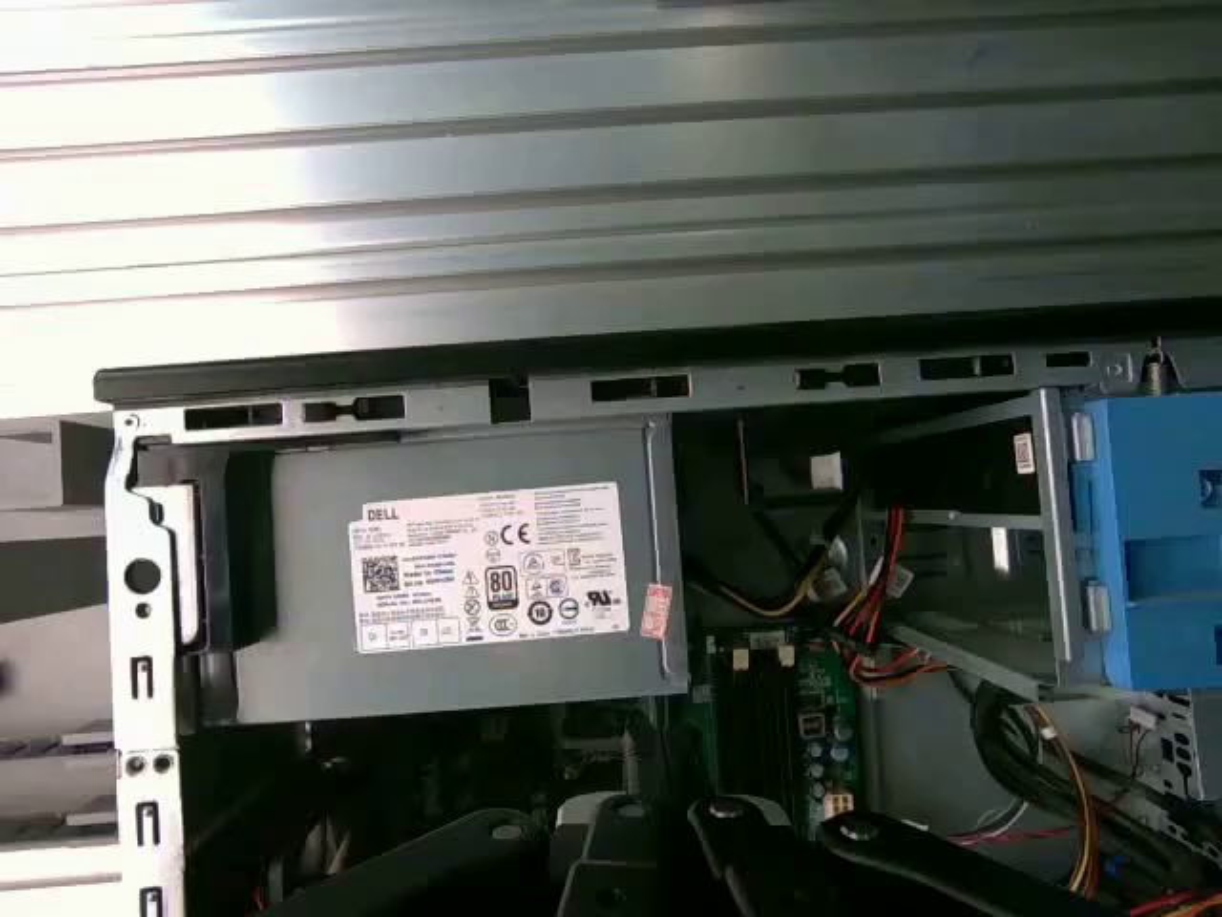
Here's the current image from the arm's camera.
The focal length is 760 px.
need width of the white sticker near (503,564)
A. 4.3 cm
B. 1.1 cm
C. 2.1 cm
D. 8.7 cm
A.
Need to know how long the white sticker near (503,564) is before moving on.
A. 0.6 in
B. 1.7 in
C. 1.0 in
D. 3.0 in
D.
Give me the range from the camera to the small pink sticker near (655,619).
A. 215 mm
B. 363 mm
A.
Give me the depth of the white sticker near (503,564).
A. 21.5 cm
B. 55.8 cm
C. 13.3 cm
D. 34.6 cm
A.
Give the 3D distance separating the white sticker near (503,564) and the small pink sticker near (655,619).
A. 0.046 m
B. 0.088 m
A.
